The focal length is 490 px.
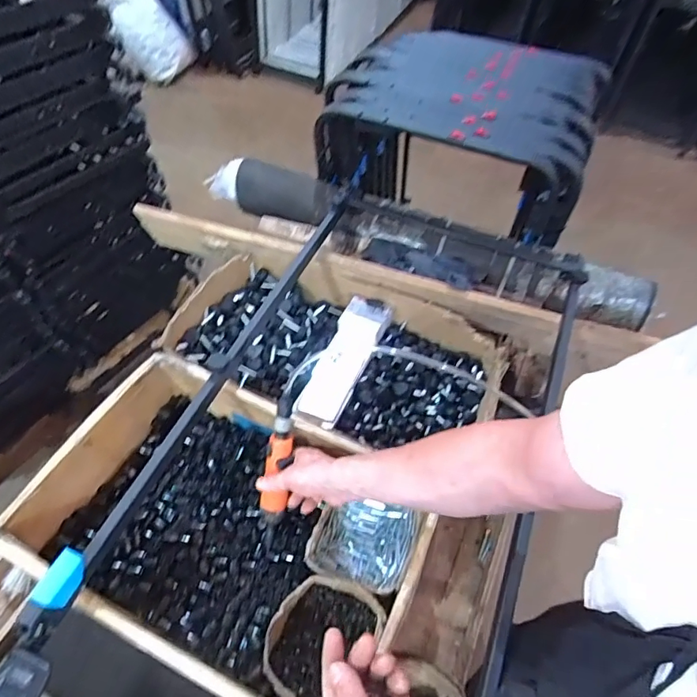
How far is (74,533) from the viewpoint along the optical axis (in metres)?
0.768

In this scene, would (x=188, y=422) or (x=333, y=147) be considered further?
(x=333, y=147)

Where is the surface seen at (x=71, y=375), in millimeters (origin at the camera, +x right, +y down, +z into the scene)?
(-900, 89, 1598)

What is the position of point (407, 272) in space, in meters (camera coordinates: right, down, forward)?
(0.113, -0.147, 0.946)

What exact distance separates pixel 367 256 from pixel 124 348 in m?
1.138

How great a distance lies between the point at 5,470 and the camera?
154.4 cm

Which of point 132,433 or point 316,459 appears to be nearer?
point 316,459

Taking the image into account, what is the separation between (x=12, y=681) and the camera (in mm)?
520

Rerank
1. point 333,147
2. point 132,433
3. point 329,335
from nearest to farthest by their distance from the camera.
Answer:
point 132,433 → point 329,335 → point 333,147

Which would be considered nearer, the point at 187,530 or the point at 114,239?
the point at 187,530

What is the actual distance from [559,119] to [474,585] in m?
0.845

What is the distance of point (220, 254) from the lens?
105.9cm

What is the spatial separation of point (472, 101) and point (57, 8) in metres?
1.154

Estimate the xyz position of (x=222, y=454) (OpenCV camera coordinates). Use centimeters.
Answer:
(-21.6, 18.2, 84.1)

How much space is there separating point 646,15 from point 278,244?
69.14 inches

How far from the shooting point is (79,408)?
1.653m

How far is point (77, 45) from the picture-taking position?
1.193m

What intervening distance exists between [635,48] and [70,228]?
220.6cm

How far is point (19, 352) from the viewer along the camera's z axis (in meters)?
1.483

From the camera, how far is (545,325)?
0.921 meters

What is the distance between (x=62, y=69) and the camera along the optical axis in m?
1.233

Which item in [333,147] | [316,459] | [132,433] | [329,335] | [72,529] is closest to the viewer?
[316,459]

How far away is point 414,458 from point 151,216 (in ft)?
2.606
